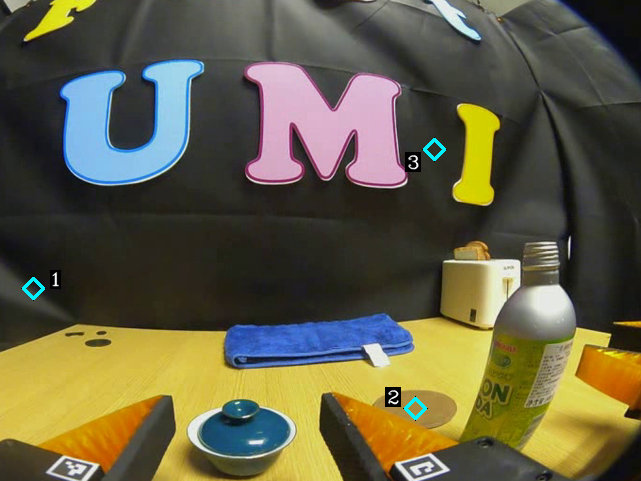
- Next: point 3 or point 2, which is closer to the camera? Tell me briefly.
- Point 2 is closer.
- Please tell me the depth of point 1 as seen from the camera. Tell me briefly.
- 18.1 in from the camera.
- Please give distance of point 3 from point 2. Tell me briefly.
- I'd say 25.0 in.
